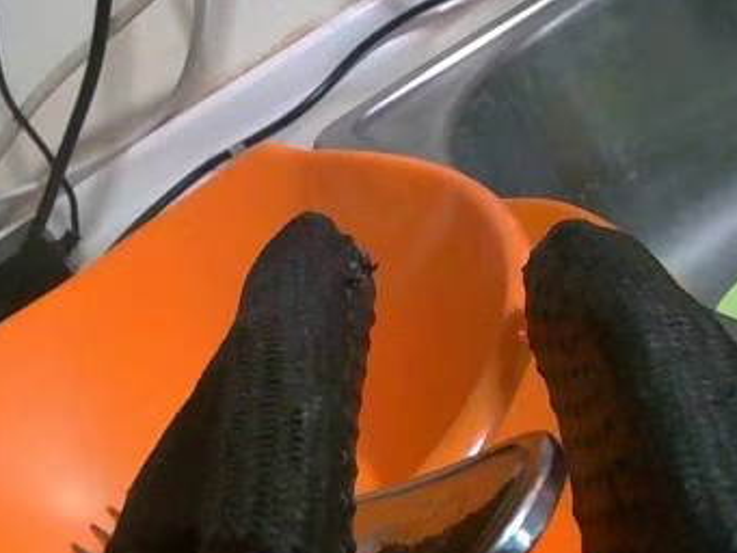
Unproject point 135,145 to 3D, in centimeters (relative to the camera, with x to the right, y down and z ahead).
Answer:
(-13.7, -7.7, 50.8)

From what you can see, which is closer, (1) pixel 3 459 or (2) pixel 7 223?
(1) pixel 3 459

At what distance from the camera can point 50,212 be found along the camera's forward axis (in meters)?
0.445

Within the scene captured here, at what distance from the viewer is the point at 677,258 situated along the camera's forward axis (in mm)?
476

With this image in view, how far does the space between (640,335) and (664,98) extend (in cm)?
43.7

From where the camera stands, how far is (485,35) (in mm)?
458

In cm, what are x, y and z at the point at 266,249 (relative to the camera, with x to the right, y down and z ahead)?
(-1.1, -0.3, 9.4)

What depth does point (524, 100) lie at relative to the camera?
0.442m

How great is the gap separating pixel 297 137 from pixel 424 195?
31.4cm

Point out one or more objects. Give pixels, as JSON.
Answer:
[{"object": "metal spoon", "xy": [457, 536]}]

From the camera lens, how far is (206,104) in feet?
1.675

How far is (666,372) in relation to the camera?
0.226ft

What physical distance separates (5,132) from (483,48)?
255 millimetres

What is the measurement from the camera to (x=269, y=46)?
20.38 inches

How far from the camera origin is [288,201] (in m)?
0.245

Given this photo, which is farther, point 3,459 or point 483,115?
point 483,115

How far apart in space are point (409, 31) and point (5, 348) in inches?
13.12
